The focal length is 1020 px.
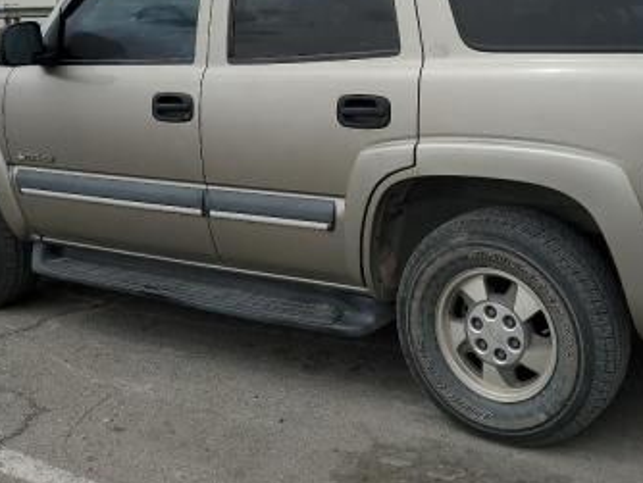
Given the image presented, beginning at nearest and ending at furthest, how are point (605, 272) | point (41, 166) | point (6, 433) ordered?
point (605, 272)
point (6, 433)
point (41, 166)

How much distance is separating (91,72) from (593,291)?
239 centimetres

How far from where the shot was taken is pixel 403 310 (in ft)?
11.9

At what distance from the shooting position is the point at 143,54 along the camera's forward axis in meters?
4.29

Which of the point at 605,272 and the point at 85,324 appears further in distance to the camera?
the point at 85,324

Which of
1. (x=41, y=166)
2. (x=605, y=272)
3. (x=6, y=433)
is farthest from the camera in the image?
(x=41, y=166)

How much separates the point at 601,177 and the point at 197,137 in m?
1.67

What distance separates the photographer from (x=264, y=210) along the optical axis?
3896 mm

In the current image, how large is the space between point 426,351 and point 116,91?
1723 millimetres

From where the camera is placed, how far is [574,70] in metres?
3.06

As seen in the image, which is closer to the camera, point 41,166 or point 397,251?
point 397,251

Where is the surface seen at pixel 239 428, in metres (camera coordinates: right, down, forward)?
(-0.29, 0.68, 3.85)

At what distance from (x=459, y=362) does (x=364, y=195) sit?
67 centimetres

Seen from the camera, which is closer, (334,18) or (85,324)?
(334,18)

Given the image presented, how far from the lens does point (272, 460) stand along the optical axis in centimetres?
359

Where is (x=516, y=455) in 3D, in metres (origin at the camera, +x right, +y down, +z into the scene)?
(0.66, 0.72, 3.49)

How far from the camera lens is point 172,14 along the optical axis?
13.8 ft

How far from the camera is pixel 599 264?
3.23 meters

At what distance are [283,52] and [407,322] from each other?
3.61 ft

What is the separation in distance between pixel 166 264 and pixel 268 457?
1.22 metres

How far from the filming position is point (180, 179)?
4.16 metres

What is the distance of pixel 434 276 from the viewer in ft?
11.5

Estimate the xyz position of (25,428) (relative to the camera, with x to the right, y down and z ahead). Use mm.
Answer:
(-1085, 684, 3987)
